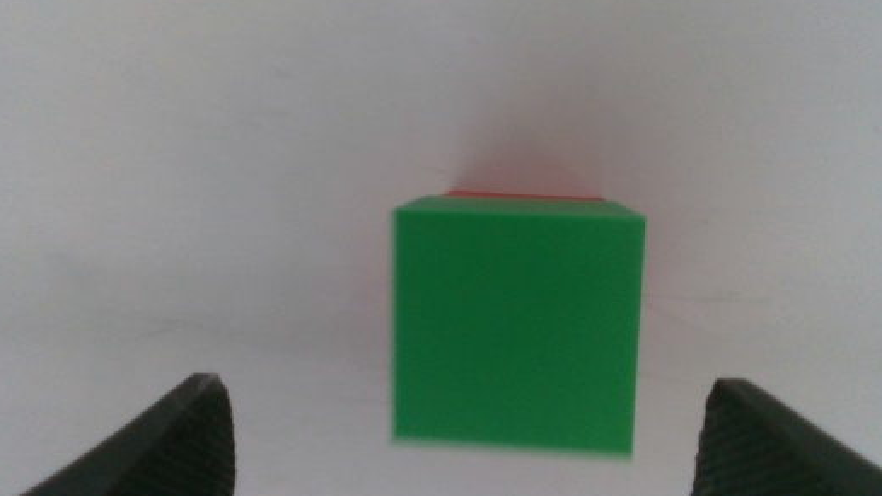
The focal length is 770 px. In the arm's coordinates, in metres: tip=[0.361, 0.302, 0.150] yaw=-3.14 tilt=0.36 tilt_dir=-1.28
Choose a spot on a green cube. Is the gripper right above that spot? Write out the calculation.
Green cube: pixel (516, 322)
Spot straight below the gripper: (466, 402)
Gap right in the image ≈ 0.009 m
Gap up in the image ≈ 0.016 m
Image right, in the arm's axes = (cos(yaw), sin(yaw)) = (cos(-3.14), sin(-3.14)) = (-1.000, -0.002)
Image up, in the arm's axes = (-sin(yaw), cos(yaw)) = (0.002, -1.000)
Move = gap right · image right + gap up · image up = 0.009 · (-1.000, -0.002) + 0.016 · (0.002, -1.000) = (-0.009, -0.016) m
New position = tip + move = (0.361, 0.302) + (-0.009, -0.016) = (0.352, 0.286) m
Length of the move = √((-0.009)² + (-0.016)²) = 0.018 m
Lined up (within 0.02 m)? 0.018 < 0.02, so yes
